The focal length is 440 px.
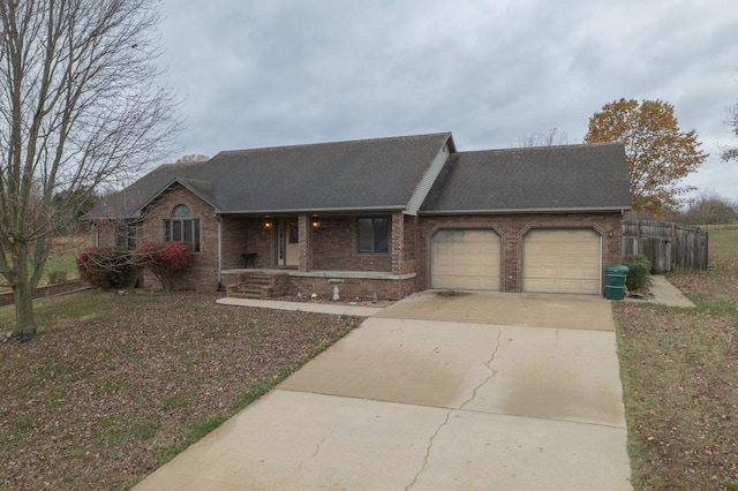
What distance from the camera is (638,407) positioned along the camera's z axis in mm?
5414

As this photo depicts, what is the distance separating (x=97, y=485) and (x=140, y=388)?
246 centimetres

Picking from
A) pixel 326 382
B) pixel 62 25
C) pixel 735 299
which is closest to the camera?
pixel 326 382

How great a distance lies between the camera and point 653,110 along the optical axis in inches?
912

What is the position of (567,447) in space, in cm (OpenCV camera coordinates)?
(203, 206, 454)

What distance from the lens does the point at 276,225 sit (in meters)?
16.2

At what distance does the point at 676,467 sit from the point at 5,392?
29.0 ft

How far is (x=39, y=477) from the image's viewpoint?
4.50m

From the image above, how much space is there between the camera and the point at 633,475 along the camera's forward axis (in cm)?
400

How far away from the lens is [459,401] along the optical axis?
579cm

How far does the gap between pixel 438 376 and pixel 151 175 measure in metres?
18.8

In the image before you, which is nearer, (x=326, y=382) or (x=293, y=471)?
(x=293, y=471)

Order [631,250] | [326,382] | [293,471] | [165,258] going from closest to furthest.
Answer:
[293,471] < [326,382] < [165,258] < [631,250]

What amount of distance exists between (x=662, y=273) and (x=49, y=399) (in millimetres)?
19783

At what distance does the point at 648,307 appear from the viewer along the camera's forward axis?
10.8 meters

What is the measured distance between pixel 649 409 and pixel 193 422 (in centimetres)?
551

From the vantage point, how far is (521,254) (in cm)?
1344

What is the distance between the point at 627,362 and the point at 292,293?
961cm

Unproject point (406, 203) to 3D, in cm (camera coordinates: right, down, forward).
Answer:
(106, -119, 1262)

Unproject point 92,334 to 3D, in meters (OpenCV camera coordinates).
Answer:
(-5.97, 1.93, 9.62)

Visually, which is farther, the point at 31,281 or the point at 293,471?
the point at 31,281

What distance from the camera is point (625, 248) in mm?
17625

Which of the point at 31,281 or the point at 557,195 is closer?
the point at 31,281
